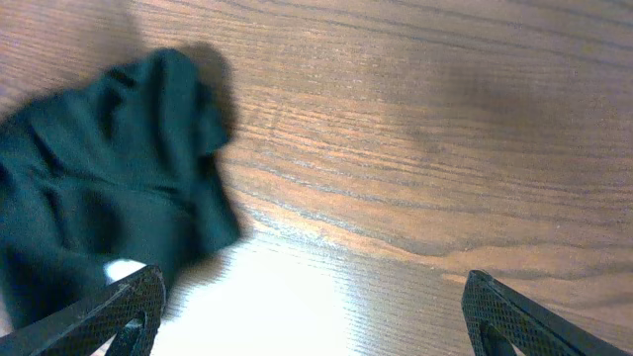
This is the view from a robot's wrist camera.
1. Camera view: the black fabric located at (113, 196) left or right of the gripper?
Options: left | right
left
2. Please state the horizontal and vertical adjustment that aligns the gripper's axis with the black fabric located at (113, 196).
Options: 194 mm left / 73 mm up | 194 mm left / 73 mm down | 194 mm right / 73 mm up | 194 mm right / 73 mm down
194 mm left / 73 mm down
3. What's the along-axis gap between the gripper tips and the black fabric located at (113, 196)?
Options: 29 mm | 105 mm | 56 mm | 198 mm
198 mm
